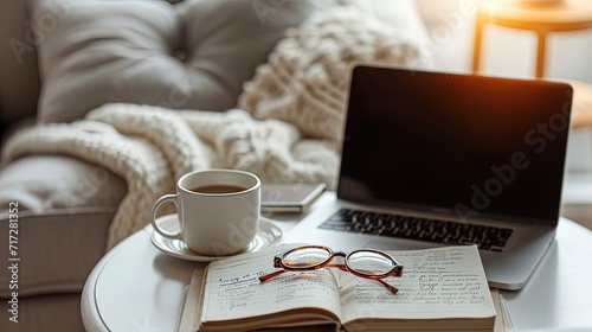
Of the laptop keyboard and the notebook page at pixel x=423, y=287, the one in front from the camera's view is the notebook page.
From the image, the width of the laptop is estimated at 1 ft.
